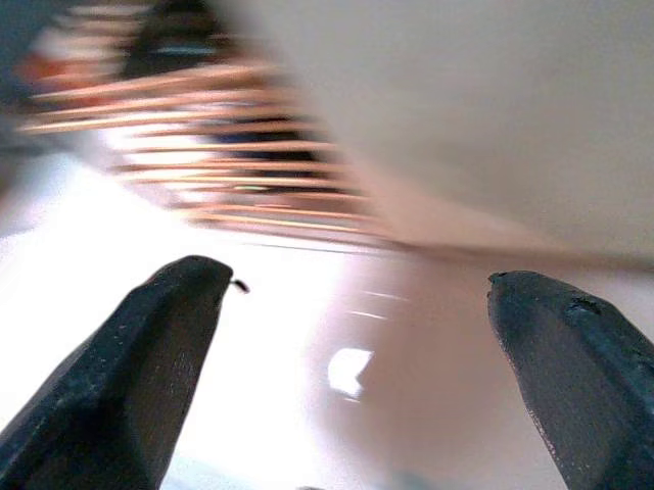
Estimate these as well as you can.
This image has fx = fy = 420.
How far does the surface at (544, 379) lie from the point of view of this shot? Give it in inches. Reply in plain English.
The depth of the surface at (544, 379) is 3.2 inches.

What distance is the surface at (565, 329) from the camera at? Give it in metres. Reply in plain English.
In this image, the depth of the surface at (565, 329) is roughly 0.070 metres.

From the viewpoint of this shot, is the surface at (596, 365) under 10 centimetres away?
yes

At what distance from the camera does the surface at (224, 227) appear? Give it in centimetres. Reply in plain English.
The depth of the surface at (224, 227) is 106.1 centimetres.

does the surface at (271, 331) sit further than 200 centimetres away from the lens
no

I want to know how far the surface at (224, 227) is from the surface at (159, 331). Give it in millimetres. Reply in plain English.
Measured point to point, the surface at (224, 227) and the surface at (159, 331) are 1023 millimetres apart.

